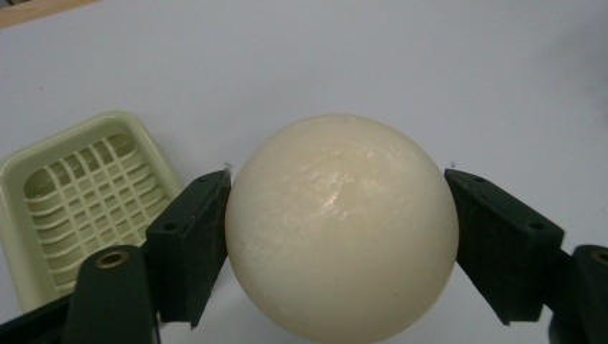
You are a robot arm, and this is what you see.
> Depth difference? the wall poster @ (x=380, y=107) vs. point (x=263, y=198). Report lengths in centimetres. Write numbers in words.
no wall poster in view
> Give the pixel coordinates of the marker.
marker not found
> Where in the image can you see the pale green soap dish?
(x=78, y=199)
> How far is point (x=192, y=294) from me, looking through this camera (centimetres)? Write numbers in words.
seven centimetres
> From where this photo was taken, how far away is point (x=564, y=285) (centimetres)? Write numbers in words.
six centimetres
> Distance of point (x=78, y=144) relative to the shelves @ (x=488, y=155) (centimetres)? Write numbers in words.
not visible
